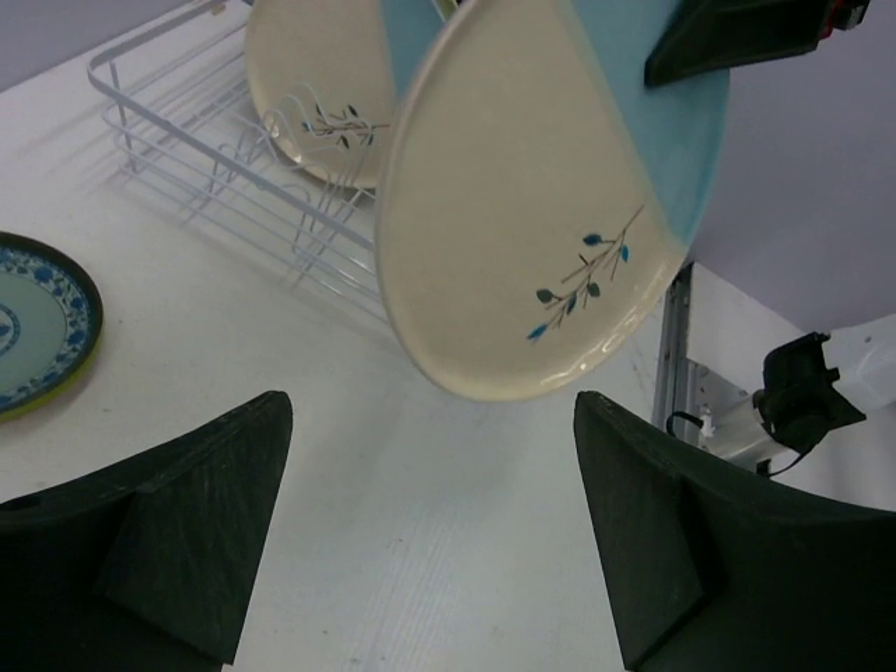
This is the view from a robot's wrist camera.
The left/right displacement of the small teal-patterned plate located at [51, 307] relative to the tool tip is 27.7 cm left.
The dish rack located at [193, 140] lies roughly 34.2 cm from the fingertips.
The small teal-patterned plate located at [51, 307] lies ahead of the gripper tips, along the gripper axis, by 17.9 cm.
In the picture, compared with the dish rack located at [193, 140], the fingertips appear lower.
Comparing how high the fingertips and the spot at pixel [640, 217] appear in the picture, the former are lower.
